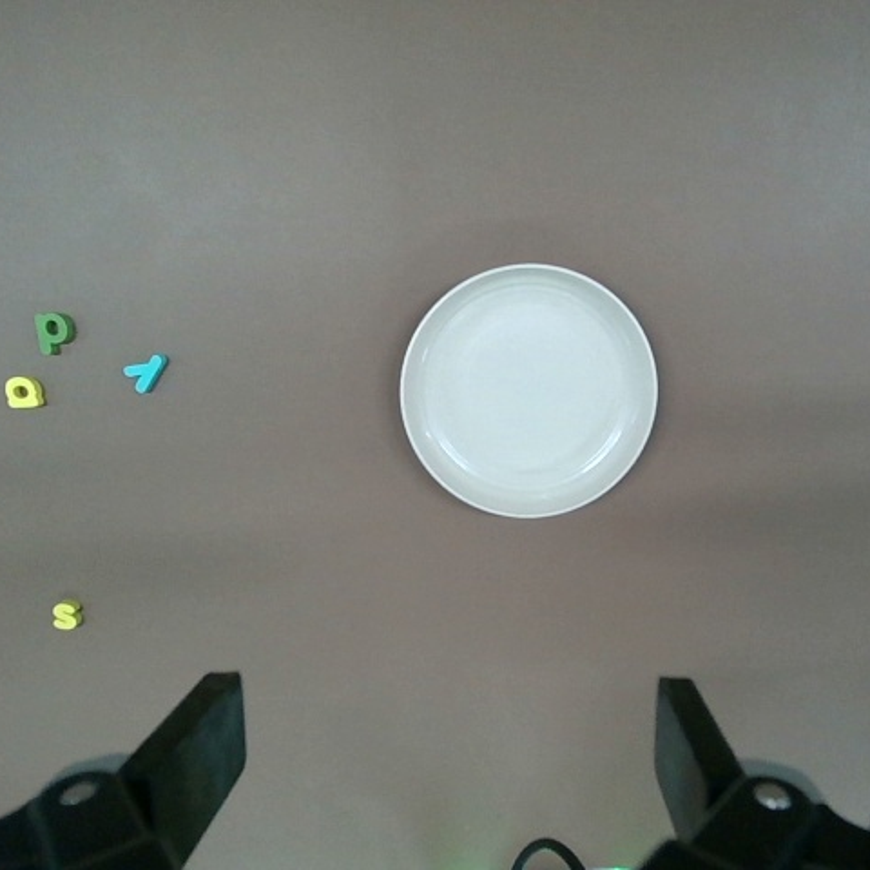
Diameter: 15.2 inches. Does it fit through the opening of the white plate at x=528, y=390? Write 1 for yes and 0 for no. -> 0
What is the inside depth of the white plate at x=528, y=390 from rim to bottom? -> 0.6 inches
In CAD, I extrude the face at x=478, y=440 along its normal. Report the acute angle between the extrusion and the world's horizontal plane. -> 85 degrees
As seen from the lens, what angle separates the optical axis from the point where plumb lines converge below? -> 14 degrees
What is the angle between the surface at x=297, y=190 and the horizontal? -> 0 degrees
